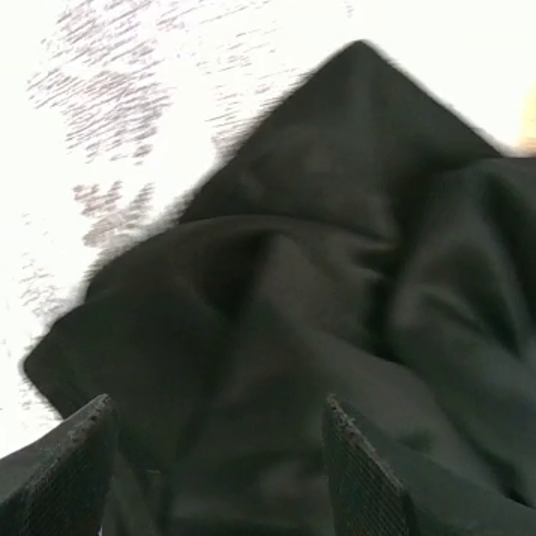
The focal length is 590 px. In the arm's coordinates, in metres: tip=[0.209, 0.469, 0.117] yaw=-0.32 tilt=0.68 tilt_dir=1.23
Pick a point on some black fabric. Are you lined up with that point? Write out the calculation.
Black fabric: at (500, 307)
Spot straight below the gripper: (217, 364)
Gap right in the picture ≈ 0.101 m
Gap up in the picture ≈ 0.016 m
Picture right, in the arm's axes = (cos(yaw), sin(yaw)) = (cos(-0.32), sin(-0.32)) = (0.949, -0.315)
Picture up, in the arm's axes = (-sin(yaw), cos(yaw)) = (0.315, 0.949)
Move = gap right × picture right + gap up × picture up = 0.101 × (0.949, -0.315) + 0.016 × (0.315, 0.949) = (0.101, -0.017) m
New position = tip + move = (0.209, 0.469) + (0.101, -0.017) = (0.310, 0.452) m
Length of the move = √(0.101² + (-0.017)²) = 0.102 m
Lined up (within 0.02 m)? 0.102 ≥ 0.02, so no
